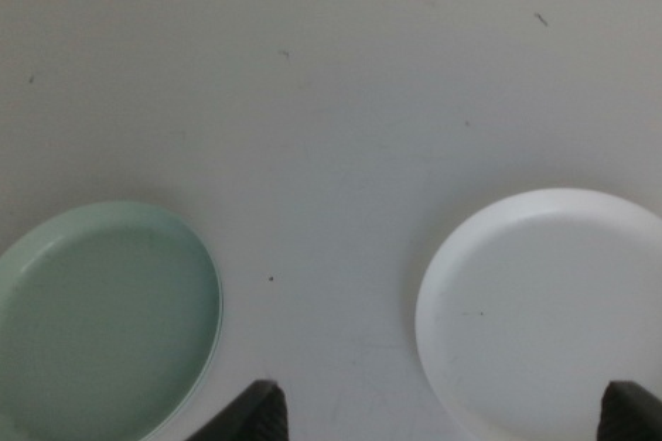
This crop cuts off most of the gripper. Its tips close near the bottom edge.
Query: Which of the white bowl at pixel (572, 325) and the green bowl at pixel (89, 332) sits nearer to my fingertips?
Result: white bowl
